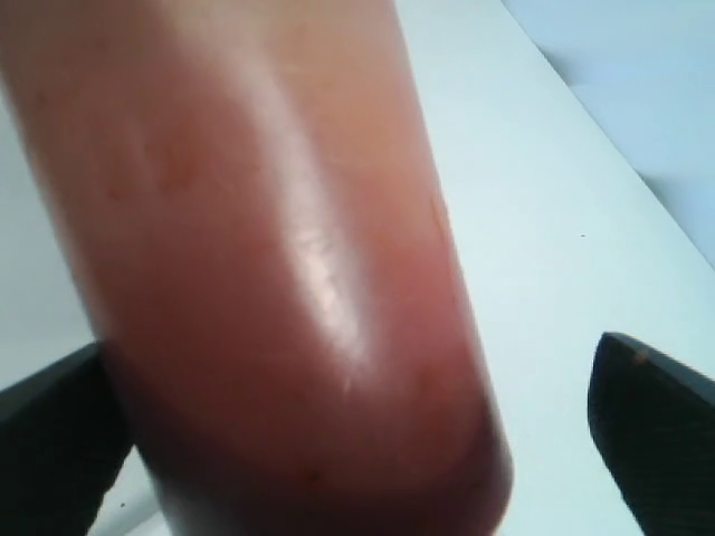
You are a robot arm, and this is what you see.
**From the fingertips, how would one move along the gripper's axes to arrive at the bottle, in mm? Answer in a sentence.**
The bottle is 20 mm to the left, 58 mm up and 22 mm back.

